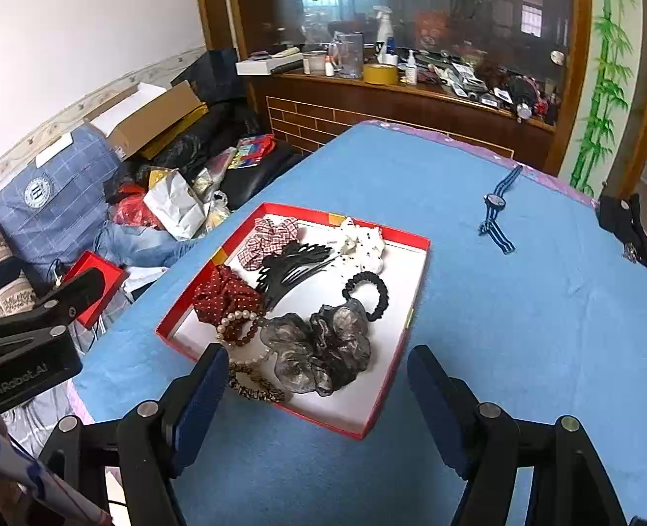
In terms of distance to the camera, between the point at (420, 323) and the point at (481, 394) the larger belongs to the point at (420, 323).
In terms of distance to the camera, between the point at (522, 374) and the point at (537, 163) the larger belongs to the point at (537, 163).
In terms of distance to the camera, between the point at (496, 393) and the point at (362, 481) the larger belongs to the point at (496, 393).
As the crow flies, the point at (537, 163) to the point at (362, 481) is 0.880 m.
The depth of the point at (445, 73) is 0.767 m.
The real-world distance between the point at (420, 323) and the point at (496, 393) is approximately 0.123 m.
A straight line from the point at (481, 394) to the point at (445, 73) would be 0.922 m long.
